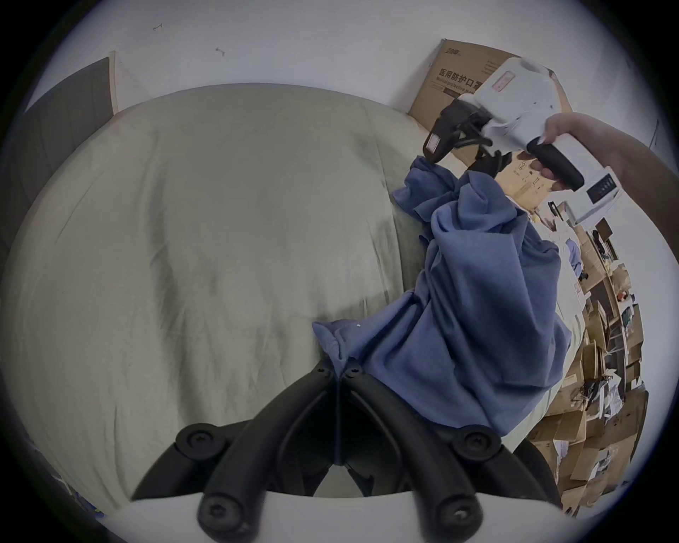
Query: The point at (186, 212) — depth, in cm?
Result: around 15.2 cm
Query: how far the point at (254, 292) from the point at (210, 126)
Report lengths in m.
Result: around 0.348 m
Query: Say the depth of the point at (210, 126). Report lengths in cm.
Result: around 25.0 cm
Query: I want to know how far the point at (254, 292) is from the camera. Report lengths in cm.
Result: around 13.5 cm
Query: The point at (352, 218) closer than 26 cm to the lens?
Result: yes
